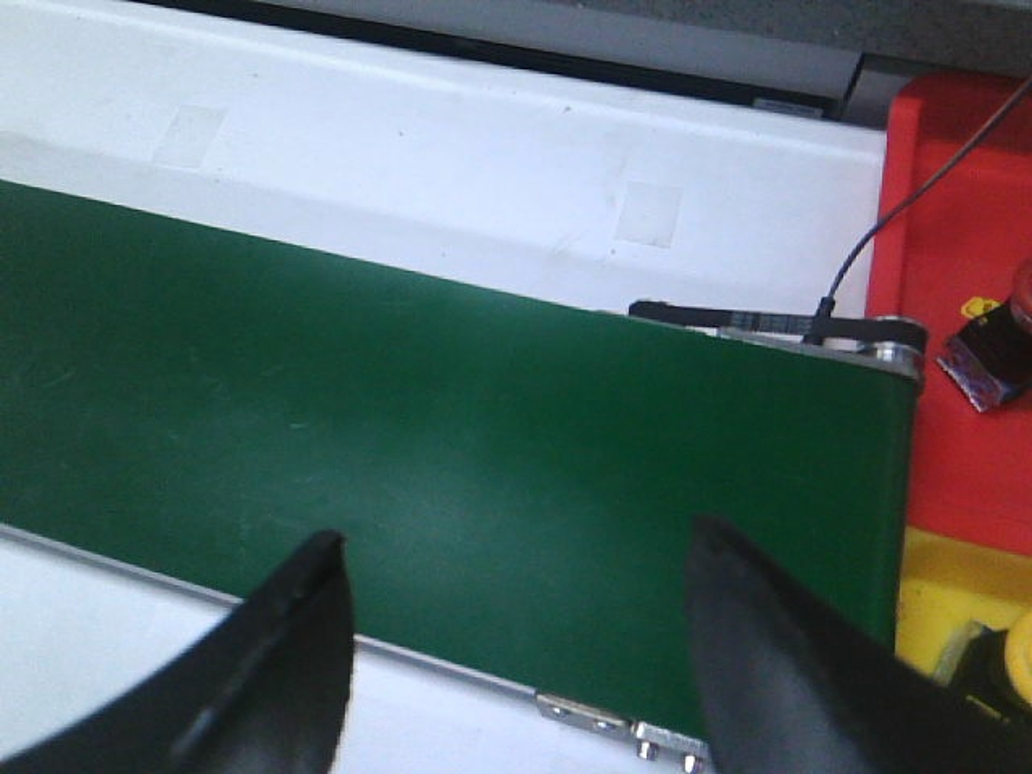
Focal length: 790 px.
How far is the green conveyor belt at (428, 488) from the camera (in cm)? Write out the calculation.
Actual span ~ 14.3 cm
Opposite edges: (395, 642), (471, 288)
Span in pixels = sqrt((471 - 395)**2 + (642 - 288)**2) = 362 px
Distance from the camera = focal length * actual span / span in pixels = 790 * 14.3 / 362 = 31.2 cm
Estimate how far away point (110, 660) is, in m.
0.343
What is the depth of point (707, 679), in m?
0.103
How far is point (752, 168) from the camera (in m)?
0.441
